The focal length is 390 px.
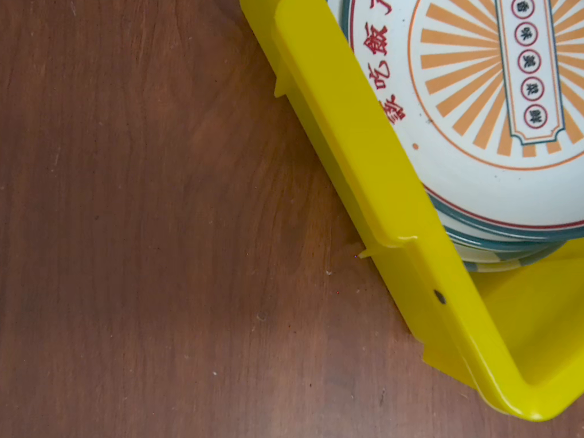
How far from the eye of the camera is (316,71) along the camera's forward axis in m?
0.14

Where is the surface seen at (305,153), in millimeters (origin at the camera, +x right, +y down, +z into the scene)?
(9, -35, 232)

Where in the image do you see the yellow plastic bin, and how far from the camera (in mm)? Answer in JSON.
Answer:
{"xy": [377, 175], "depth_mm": 133}

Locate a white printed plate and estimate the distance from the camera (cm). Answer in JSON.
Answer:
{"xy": [545, 68], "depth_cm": 20.0}

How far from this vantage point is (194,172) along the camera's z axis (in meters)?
0.22

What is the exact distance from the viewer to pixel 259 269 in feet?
0.72

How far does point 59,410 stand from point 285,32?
19.6cm

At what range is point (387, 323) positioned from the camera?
0.728 feet

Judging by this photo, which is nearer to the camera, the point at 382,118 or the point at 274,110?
the point at 382,118

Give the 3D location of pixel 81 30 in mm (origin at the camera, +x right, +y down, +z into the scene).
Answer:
(-113, -95, 228)

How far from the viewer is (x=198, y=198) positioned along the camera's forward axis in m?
0.22

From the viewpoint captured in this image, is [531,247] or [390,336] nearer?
[531,247]

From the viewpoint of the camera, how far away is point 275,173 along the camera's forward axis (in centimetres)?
22.8

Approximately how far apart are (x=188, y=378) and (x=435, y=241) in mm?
147

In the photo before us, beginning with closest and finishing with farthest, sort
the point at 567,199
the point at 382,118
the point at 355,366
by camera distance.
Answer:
the point at 382,118
the point at 567,199
the point at 355,366

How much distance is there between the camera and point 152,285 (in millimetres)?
211

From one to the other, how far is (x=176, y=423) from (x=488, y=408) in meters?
0.18

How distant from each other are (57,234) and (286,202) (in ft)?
0.39

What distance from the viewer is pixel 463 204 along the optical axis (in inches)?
7.30
